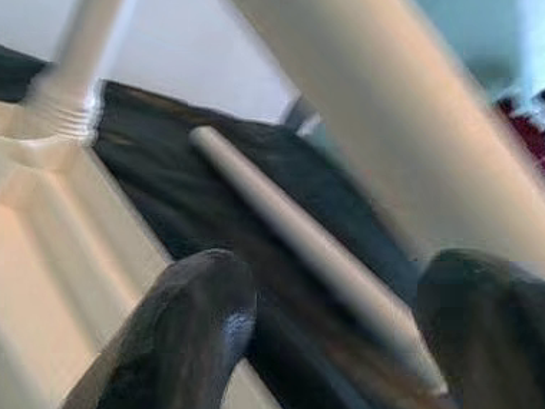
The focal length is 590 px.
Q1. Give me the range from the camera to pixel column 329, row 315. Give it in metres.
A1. 0.498

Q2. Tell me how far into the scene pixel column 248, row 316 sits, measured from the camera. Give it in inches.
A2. 3.8

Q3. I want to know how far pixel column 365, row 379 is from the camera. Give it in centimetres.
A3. 43.4

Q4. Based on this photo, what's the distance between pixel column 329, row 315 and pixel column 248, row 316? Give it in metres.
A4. 0.412

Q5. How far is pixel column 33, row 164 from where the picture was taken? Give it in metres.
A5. 0.401

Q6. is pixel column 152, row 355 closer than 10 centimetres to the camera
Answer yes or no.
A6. yes

